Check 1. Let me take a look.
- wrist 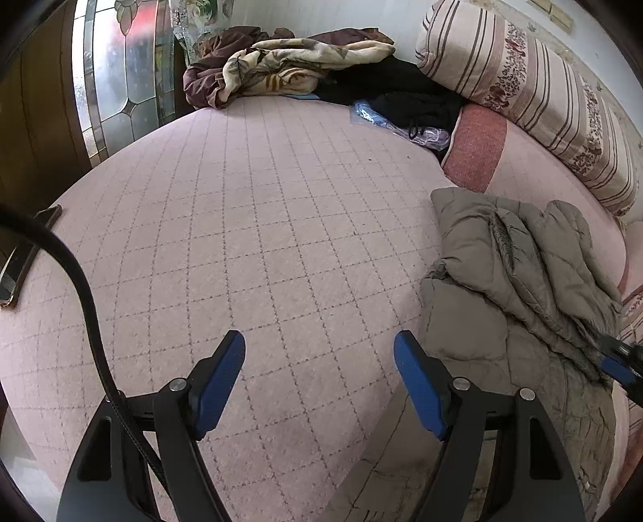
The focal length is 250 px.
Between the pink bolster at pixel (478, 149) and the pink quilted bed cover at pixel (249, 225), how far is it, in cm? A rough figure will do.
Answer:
Approx. 50 cm.
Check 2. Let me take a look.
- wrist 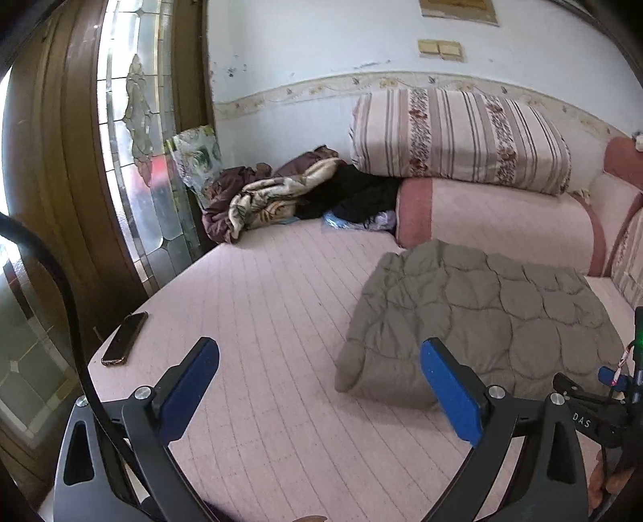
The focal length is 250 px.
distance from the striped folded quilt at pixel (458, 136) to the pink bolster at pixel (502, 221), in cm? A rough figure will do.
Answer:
Approx. 28 cm.
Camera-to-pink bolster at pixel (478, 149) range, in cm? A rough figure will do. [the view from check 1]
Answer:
Approx. 41 cm.
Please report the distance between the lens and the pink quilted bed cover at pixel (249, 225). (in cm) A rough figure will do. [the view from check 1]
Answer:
Approx. 24 cm.
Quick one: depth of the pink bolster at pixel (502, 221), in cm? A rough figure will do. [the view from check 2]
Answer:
Approx. 56 cm.
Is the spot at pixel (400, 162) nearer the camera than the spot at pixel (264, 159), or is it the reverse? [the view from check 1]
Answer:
The spot at pixel (264, 159).
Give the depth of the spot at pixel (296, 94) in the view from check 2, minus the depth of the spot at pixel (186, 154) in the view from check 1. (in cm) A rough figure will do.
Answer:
56 cm.
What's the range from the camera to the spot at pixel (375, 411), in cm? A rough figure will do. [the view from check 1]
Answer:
Approx. 16 cm.
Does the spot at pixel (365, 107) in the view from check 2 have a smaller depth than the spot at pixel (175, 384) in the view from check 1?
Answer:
No.
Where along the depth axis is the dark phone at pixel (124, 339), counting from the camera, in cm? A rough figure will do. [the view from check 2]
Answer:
Approx. 38 cm.
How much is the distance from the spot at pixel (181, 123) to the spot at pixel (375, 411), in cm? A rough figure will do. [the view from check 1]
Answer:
Approx. 55 cm.
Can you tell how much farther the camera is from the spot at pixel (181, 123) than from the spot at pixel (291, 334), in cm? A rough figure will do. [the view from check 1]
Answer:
Approx. 19 cm.
